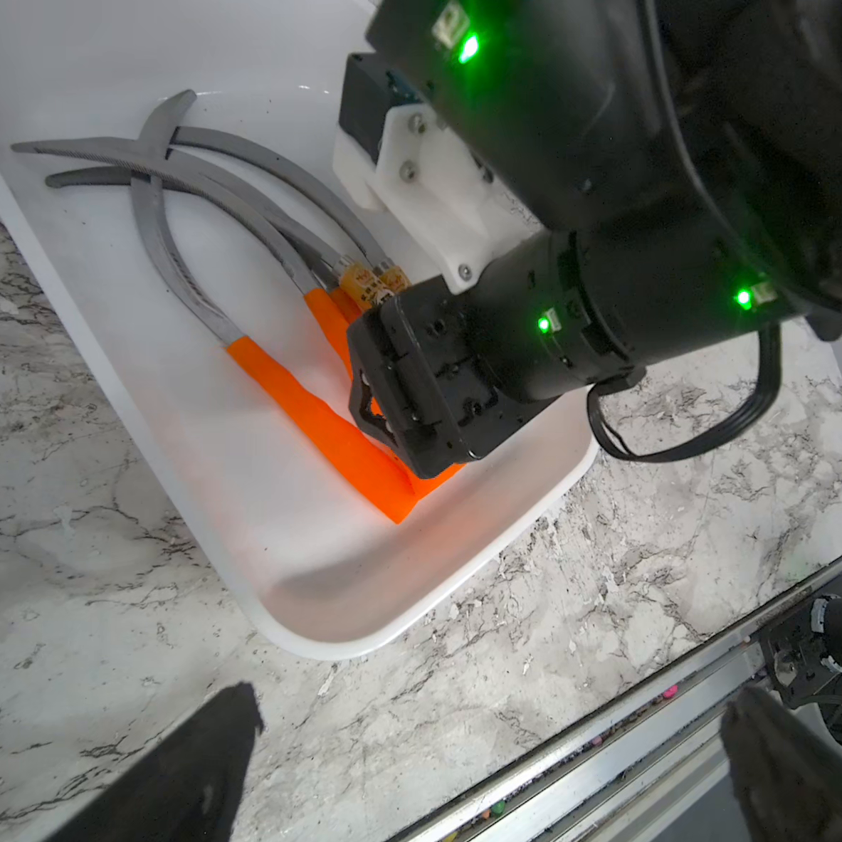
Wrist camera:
Compute the x-y correction (end-effector frame, no approach) needed to point the gripper at the white tray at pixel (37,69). Use a full sentence.
Answer:
The horizontal and vertical correction to target the white tray is 24.5 cm left and 13.7 cm up.
How far should I advance the hand so its fingertips are level with the white tray? Use a full sentence.
Answer:
Depth-wise, along the approach, the white tray lies in front of the fingers by 25.9 cm.
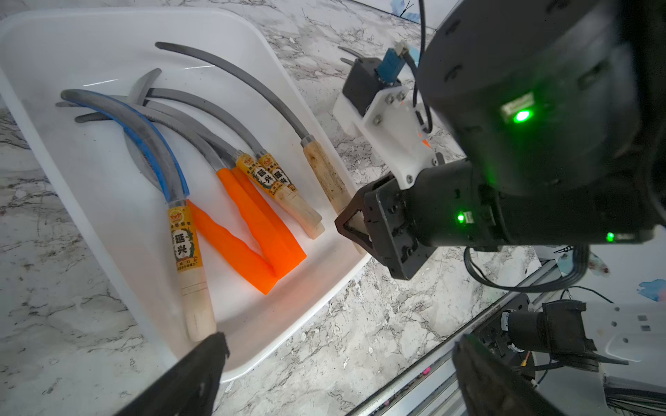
Compute the x-y correction (end-effector frame, no approach) needed to point the gripper at the white tray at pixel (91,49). Use a full sentence.
Answer:
The horizontal and vertical correction to target the white tray is 25.8 cm left and 12.0 cm up.
How far should I advance the hand so its fingertips are level with the white tray? Use a full sentence.
Answer:
Depth-wise, along the approach, the white tray lies in front of the fingers by 23.0 cm.
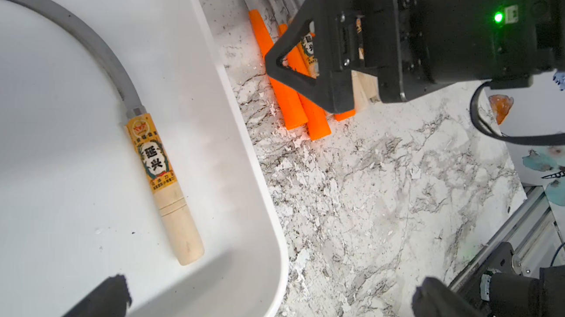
How far should I advance the hand so its fingertips are level with the orange-handled sickle at pixel (318,126)? Use a full sentence.
Answer:
Depth-wise, along the approach, the orange-handled sickle at pixel (318,126) lies in front of the fingers by 25.4 cm.
